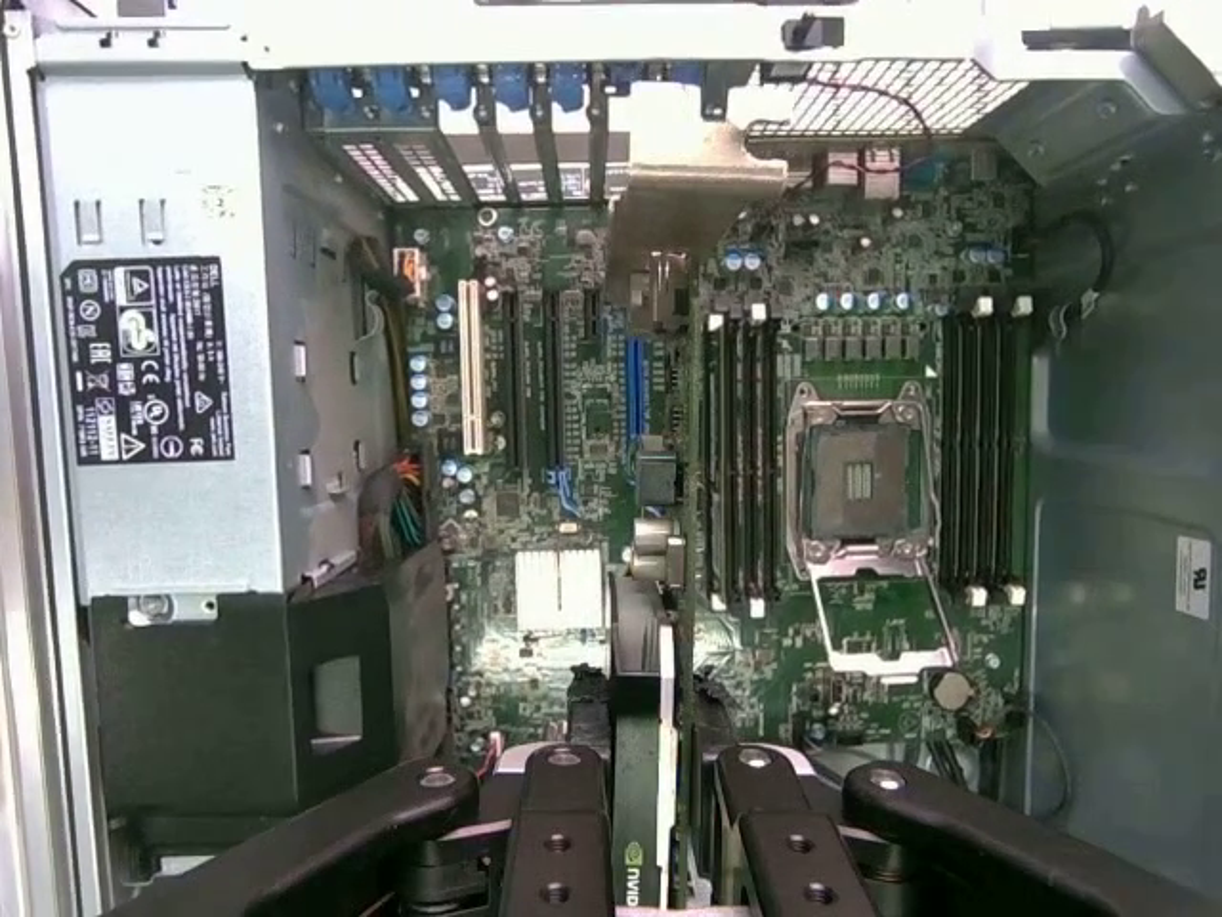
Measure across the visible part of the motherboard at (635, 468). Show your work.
True size ≈ 30.9 cm
Opposite edges: (427, 482), (1023, 443)
Apparent size = √((1023 − 427)² + (482 − 443)²) = 597 px
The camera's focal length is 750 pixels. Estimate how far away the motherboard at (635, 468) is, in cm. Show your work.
Depth = focal length × true size / apparent size = 750 × 30.9 / 597 = 38.8 cm
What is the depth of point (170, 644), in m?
0.243
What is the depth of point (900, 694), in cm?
40.2
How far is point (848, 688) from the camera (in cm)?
40.0
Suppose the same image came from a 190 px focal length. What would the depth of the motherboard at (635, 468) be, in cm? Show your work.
Depth = focal length × true size / apparent size = 190 × 30.9 / 597 = 9.8 cm
